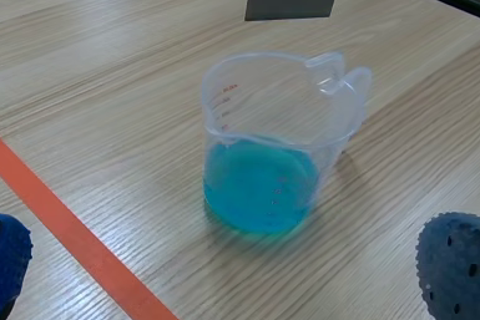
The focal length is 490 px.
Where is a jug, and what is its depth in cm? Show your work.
Location: (283, 113)
Edges: (286, 54), (286, 229)
Span in the image = 229 − 54 = 175 px
Real span ≈ 11.2 cm
Depth = focal length × real span / span in the image = 490 × 11.2 / 175 = 31.4 cm
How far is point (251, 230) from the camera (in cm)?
31.7
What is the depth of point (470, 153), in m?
0.392
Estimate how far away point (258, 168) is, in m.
0.277
